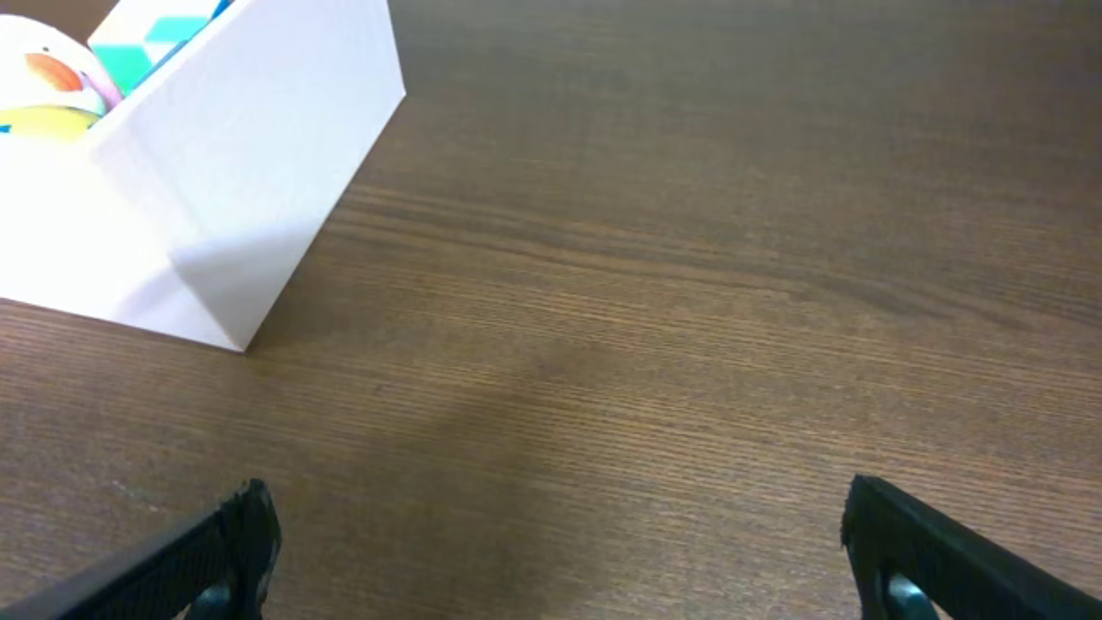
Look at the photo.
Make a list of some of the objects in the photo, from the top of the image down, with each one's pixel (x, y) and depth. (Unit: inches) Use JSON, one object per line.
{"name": "plush toy", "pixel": [40, 66], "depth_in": 10.2}
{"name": "white box", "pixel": [186, 210], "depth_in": 7.1}

